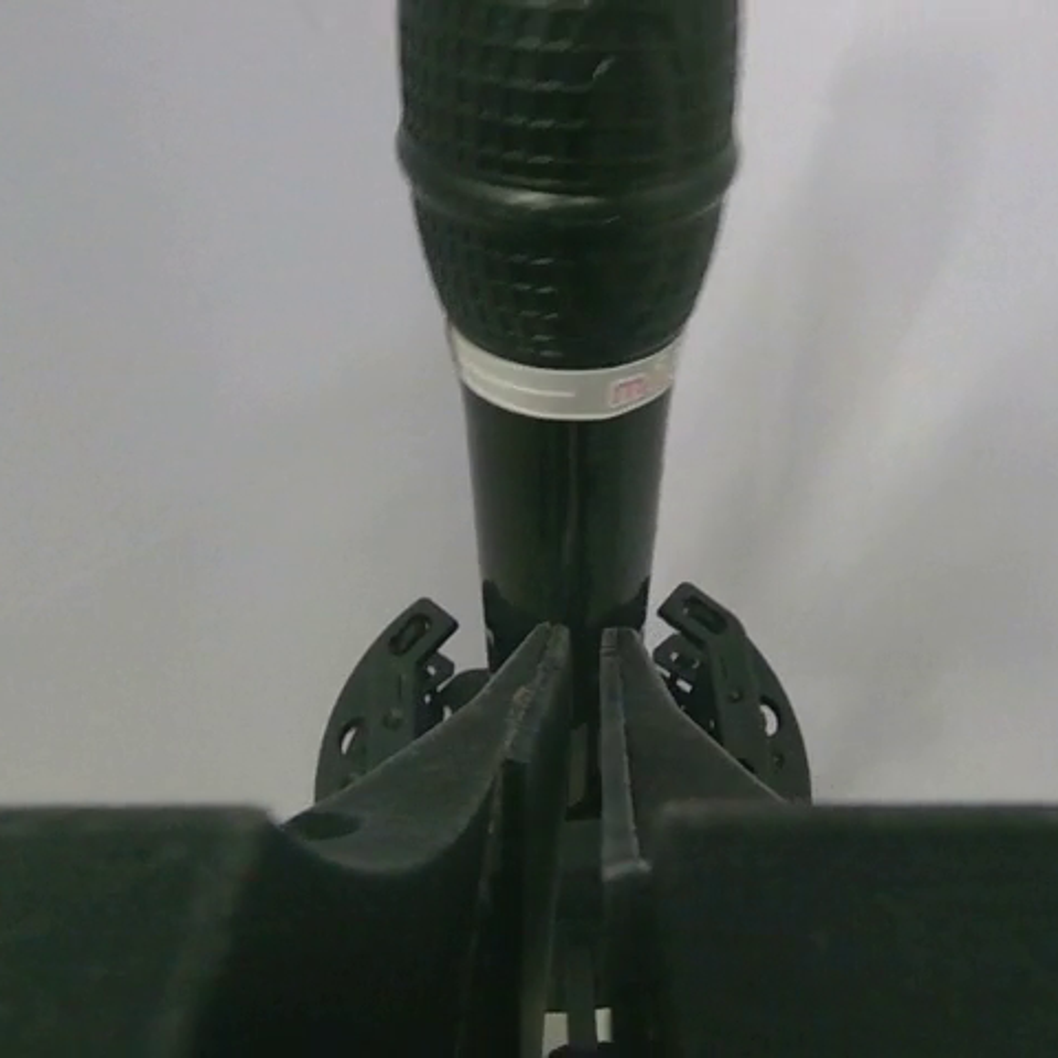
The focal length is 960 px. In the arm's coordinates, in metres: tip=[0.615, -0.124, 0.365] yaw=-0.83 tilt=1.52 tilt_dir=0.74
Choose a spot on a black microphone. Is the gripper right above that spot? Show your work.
Black microphone: pixel (565, 93)
Going straight down, the gripper lands at: (582, 644)
Offset right in the picture: about -0.004 m
Offset up in the picture: about 0.000 m
Picture right, in the arm's axes = (cos(yaw), sin(yaw)) = (cos(-0.83), sin(-0.83)) = (0.675, -0.738)
Picture up, in the arm's axes = (-sin(yaw), cos(yaw)) = (0.738, 0.675)
Move = offset right * picture right + offset up * picture up = -0.004 * (0.675, -0.738) + 0.000 * (0.738, 0.675) = (-0.003, 0.003) m
Goal = tip + move = (0.615, -0.124) + (-0.003, 0.003) = (0.612, -0.121) m
Distance to move = sqrt((-0.003)^2 + 0.003^2) = 0.004 m
Lined up (within 0.02 m)? 0.004 < 0.02, so yes
